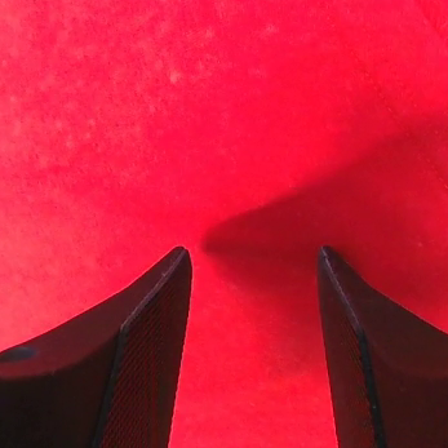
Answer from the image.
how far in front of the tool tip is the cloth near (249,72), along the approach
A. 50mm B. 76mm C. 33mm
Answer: C
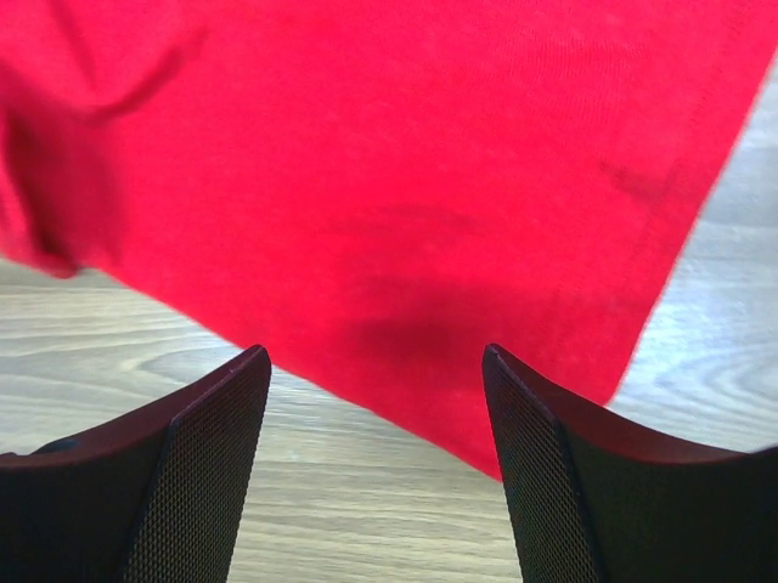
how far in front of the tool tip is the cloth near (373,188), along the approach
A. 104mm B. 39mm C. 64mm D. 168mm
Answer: C
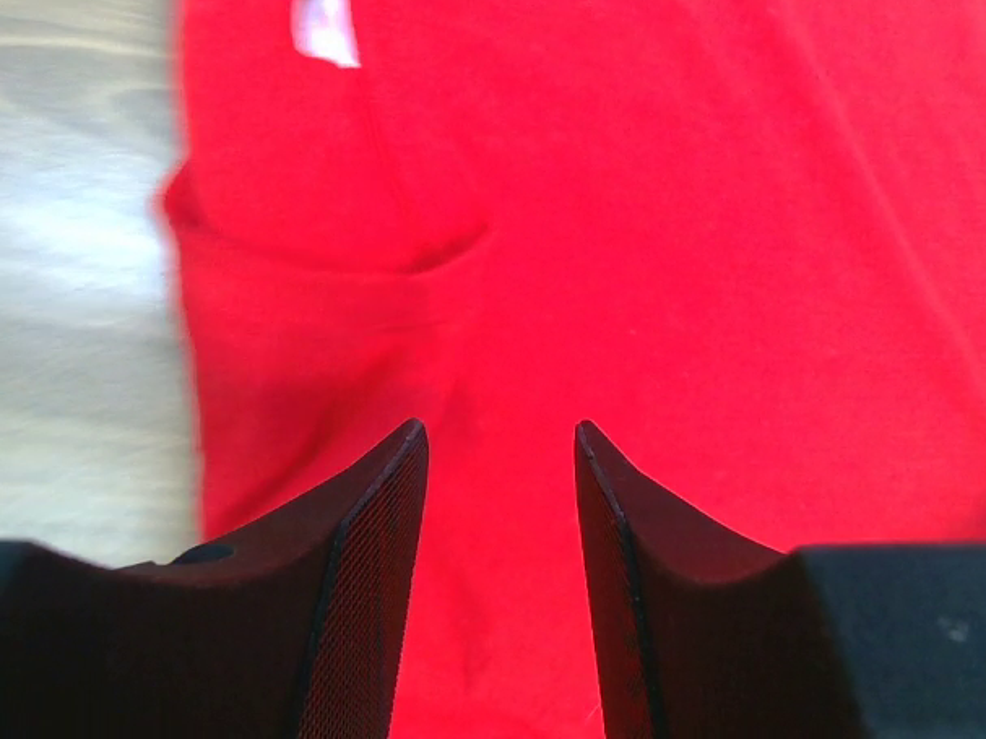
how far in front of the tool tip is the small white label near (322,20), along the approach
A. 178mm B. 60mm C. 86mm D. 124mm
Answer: D
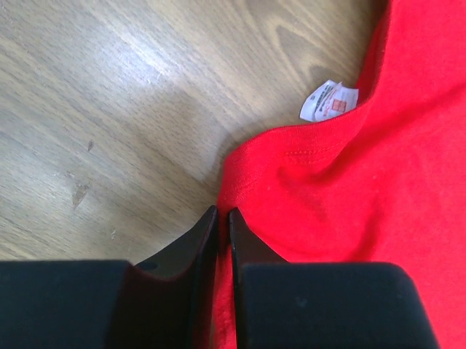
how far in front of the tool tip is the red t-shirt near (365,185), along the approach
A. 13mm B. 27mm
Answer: B
